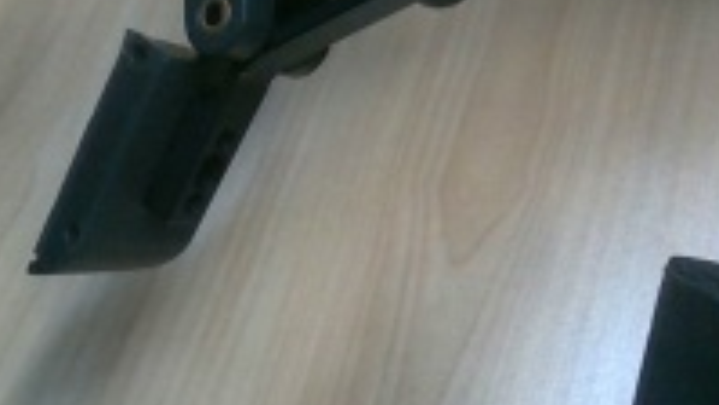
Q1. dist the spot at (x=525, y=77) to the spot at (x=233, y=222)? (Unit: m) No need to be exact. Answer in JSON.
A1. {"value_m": 0.10}

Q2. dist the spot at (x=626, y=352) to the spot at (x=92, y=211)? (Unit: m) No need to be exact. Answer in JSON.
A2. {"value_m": 0.16}

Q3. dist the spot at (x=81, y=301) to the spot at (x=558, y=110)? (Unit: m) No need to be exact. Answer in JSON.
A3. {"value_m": 0.15}

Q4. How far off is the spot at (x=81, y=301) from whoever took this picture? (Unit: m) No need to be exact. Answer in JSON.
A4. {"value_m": 0.21}

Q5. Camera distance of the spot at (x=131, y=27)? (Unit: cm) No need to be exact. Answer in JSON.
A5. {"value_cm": 26}

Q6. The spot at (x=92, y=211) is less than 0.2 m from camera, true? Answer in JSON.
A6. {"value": true}

